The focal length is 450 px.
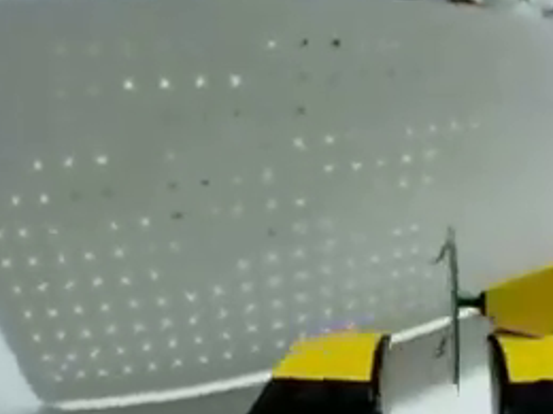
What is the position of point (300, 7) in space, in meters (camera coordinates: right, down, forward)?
(0.012, -0.142, 0.306)

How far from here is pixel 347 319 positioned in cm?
46.4

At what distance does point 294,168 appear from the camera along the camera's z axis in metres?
0.366

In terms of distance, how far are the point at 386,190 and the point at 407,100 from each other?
0.084m

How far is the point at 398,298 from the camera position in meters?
0.475

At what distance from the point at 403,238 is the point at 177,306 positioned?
0.744 feet

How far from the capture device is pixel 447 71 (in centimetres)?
36.7

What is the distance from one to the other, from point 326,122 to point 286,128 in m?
0.034

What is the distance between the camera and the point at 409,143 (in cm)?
38.9

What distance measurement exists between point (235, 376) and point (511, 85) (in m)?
0.415

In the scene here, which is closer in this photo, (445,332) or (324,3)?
(324,3)

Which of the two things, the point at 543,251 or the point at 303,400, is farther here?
the point at 543,251

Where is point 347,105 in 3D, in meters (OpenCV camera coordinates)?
(0.056, -0.081, 0.353)

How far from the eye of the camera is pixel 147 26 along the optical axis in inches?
11.18

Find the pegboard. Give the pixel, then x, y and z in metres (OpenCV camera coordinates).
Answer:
(256, 177), at (-0.016, -0.023, 0.360)

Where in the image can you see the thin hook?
[456,306]

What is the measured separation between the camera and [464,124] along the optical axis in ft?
1.309

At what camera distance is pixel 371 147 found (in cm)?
37.8

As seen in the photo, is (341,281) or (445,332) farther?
(445,332)
